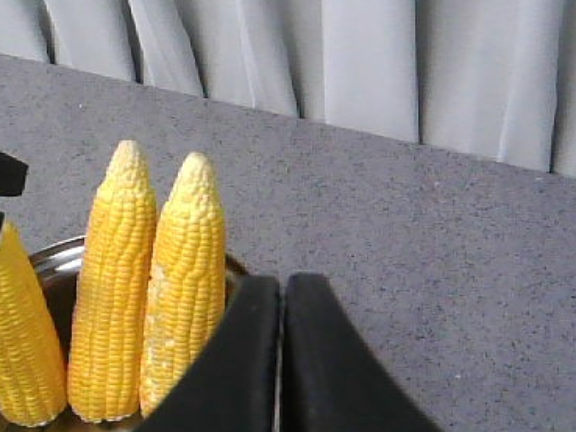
farther from camera (the surface at 419,219 vs the surface at 269,323)	The surface at 419,219.
estimated depth of the surface at 519,337	603 millimeters.
camera depth of the surface at 292,379	97 millimeters.
distance camera to the surface at 124,292	486 millimeters.
camera depth of the surface at 316,353	93 millimeters.
3D dist the surface at 292,379 to the surface at 269,323	7 millimeters.
depth of the surface at 347,300	646 millimeters.
